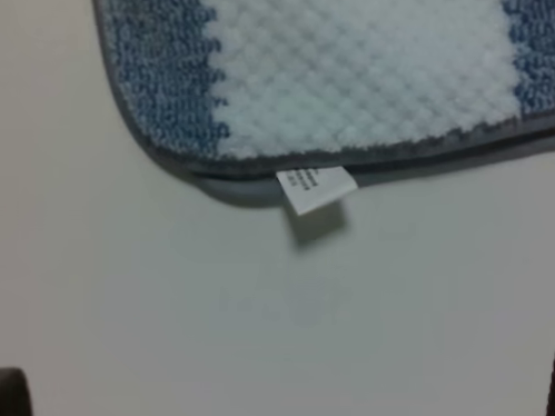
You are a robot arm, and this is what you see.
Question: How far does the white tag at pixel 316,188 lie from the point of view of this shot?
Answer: ~205 mm

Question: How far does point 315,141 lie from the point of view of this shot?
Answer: ~203 mm

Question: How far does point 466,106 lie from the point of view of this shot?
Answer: ~206 mm

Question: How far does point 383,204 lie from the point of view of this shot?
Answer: ~222 mm

